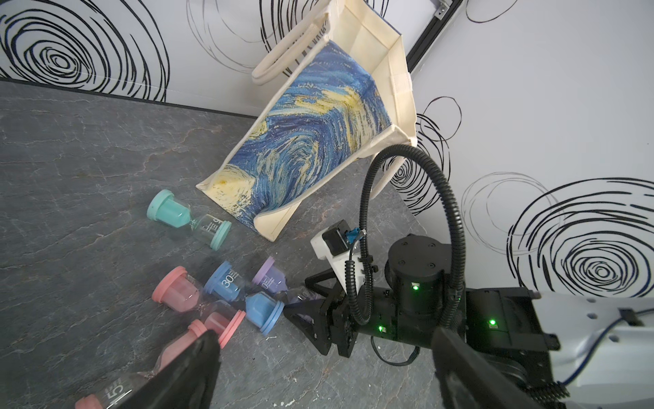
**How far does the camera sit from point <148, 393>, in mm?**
62 mm

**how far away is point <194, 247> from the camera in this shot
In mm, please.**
333 mm

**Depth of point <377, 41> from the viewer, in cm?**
44.3 cm

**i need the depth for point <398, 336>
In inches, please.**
10.0 in

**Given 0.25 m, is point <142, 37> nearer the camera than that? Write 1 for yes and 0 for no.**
0

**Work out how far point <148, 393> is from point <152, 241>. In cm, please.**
31.1 cm

